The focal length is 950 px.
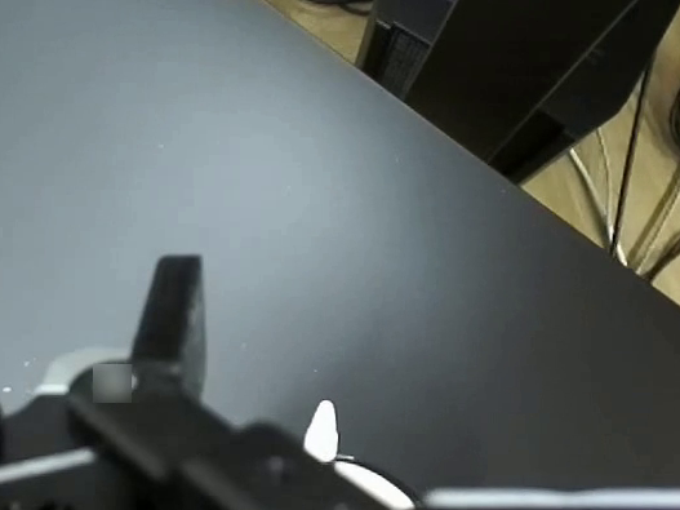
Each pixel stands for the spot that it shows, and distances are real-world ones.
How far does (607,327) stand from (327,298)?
128mm

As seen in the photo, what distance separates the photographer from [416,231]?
437 mm

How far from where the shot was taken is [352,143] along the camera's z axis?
0.442 m

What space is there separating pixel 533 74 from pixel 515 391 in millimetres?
227

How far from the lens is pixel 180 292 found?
0.140m

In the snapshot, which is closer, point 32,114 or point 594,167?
point 32,114

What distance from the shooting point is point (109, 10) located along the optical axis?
1.443 ft

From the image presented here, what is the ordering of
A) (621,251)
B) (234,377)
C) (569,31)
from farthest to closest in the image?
(621,251) → (569,31) → (234,377)

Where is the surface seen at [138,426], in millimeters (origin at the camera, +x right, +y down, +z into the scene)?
(-23, 19, 107)

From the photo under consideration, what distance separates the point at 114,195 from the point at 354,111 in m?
0.118

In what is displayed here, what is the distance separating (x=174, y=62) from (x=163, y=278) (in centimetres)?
31.2

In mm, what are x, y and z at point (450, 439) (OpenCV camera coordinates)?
(47, 79, 420)

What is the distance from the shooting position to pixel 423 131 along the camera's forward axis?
447 mm

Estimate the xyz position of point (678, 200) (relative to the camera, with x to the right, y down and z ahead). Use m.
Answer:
(0.461, -0.076, 1.324)

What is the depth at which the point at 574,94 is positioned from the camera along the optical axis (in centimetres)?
79.4

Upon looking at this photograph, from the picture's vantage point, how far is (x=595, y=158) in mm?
1321

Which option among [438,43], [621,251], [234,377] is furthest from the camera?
[621,251]

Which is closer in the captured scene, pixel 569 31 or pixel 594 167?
pixel 569 31

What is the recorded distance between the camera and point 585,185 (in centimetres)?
131.0

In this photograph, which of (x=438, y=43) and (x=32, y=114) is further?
(x=438, y=43)

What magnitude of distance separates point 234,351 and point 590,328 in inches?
6.32

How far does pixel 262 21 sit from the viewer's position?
0.448 m

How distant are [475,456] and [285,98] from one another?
7.15 inches
